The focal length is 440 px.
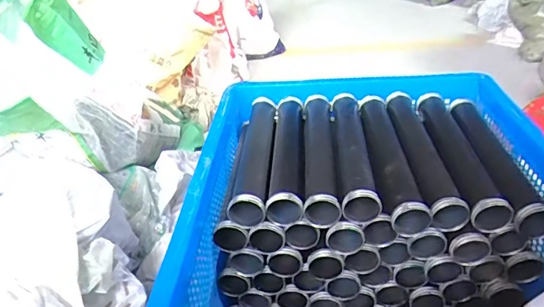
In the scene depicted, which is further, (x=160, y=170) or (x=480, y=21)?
(x=480, y=21)

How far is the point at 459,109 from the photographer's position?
88.2cm

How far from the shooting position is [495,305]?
2.455 ft

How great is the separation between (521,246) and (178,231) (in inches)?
20.24

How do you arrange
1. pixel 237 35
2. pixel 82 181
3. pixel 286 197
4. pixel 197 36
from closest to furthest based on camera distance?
pixel 286 197, pixel 82 181, pixel 197 36, pixel 237 35

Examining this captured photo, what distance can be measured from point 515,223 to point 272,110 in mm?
507

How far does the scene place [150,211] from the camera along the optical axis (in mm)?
1036

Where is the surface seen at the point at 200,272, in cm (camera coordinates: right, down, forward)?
(-10.1, 16.7, 61.9)

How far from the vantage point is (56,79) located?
3.035 feet

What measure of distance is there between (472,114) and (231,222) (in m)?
0.526

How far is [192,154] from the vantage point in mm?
1154

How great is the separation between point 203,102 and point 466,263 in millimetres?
1205

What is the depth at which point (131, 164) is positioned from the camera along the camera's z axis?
3.632 feet

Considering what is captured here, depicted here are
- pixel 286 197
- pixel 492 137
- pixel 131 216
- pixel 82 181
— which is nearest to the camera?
pixel 286 197

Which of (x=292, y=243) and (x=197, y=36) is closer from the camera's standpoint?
(x=292, y=243)

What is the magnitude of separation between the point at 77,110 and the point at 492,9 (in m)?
1.930

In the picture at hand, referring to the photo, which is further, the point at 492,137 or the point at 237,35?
the point at 237,35

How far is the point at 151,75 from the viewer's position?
1652mm

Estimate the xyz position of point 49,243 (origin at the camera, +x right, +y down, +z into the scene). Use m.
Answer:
(-0.390, 0.157, 0.773)

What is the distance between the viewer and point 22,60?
88.7cm

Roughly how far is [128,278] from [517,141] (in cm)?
71.7

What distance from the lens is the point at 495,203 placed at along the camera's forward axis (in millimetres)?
642

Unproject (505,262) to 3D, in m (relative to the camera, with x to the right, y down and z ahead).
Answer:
(0.365, 0.171, 0.693)
